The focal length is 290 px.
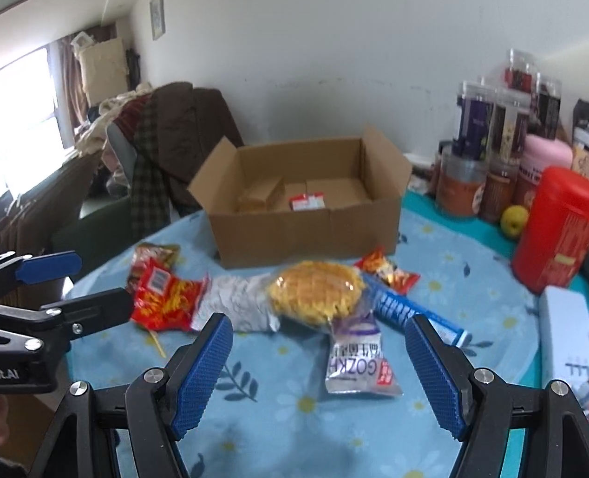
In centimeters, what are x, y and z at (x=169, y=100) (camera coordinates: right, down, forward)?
(-42.6, -46.0, 81.2)

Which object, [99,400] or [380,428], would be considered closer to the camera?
[99,400]

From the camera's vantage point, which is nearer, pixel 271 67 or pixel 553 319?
pixel 553 319

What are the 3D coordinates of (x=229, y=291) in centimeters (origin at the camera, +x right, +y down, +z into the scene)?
(-6.7, 5.3, 28.5)

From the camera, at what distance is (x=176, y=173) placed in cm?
84.7

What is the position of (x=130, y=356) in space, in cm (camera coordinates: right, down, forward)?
(-18.5, 12.9, 26.1)

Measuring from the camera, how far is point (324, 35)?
0.662m

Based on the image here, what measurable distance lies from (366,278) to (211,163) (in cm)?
27.0

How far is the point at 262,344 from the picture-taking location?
27.3 cm

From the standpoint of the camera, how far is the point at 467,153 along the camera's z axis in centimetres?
35.3

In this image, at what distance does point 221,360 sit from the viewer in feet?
0.339

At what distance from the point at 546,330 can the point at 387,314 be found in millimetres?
188

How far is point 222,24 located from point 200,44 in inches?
10.14

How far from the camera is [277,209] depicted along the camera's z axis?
47.9 centimetres

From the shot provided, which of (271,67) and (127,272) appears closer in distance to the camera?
(127,272)

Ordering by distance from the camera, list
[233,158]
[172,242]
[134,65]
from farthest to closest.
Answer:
[134,65] → [233,158] → [172,242]

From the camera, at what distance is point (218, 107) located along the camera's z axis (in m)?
0.937

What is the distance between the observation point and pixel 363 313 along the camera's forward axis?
0.235m

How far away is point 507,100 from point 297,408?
1.548 feet

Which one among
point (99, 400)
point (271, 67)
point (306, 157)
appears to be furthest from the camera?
point (271, 67)

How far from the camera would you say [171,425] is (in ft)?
0.195

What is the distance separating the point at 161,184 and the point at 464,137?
0.827m

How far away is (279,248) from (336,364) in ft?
0.587
